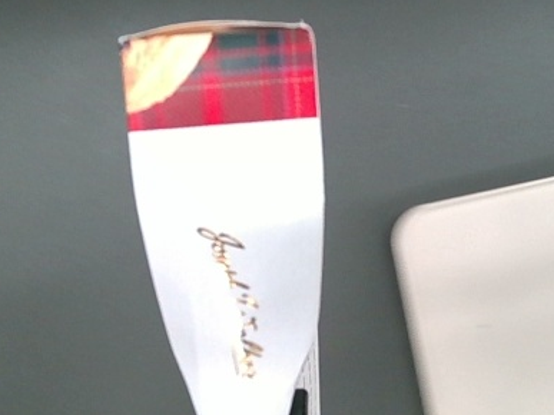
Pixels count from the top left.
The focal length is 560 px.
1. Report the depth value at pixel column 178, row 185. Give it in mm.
104 mm
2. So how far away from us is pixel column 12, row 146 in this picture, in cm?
48.8 cm
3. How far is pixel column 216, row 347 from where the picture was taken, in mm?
106 mm
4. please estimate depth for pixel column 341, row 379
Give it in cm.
48.8 cm
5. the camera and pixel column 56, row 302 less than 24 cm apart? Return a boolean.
false
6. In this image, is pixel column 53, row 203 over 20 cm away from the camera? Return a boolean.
true
